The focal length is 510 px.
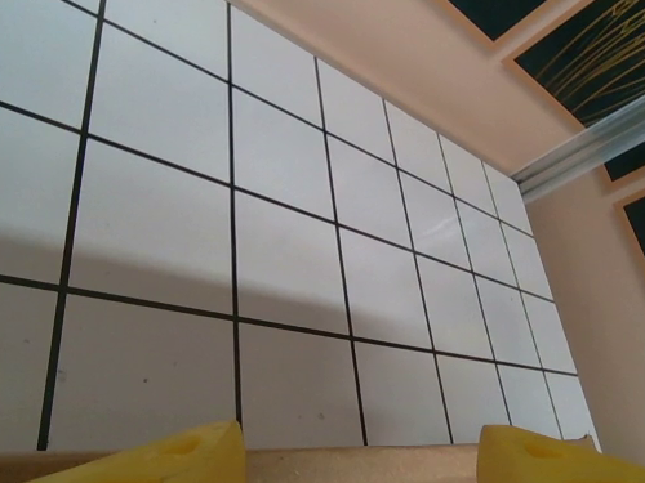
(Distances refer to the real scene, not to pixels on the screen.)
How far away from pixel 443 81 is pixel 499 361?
340 mm

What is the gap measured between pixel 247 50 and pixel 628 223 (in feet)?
1.853

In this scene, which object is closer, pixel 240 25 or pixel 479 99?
pixel 240 25

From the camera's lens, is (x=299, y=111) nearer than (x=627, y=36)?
Yes

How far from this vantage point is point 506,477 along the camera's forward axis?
0.249 ft

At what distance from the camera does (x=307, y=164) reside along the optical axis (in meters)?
0.439

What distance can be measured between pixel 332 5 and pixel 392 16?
66 mm

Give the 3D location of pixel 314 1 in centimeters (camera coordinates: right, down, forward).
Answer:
(-0.8, -23.7, 51.3)

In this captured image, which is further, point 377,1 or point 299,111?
point 377,1

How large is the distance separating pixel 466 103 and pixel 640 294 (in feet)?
1.130

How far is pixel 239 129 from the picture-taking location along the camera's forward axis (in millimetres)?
401

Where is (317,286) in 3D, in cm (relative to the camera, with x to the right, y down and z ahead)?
(-0.3, 3.4, 38.2)

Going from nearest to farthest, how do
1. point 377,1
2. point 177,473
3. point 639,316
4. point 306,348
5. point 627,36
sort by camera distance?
point 177,473 → point 306,348 → point 377,1 → point 627,36 → point 639,316

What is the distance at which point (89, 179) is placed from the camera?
0.299m

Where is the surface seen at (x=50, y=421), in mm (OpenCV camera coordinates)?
(-122, 81, 231)

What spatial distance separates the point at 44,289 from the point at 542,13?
1.809 ft

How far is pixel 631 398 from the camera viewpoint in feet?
2.033

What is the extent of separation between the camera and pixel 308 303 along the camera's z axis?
0.369 metres

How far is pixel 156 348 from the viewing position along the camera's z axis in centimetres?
27.9

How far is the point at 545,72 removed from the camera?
24.68 inches

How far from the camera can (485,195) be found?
2.175 ft

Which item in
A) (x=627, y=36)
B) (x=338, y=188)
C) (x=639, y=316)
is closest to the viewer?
(x=338, y=188)
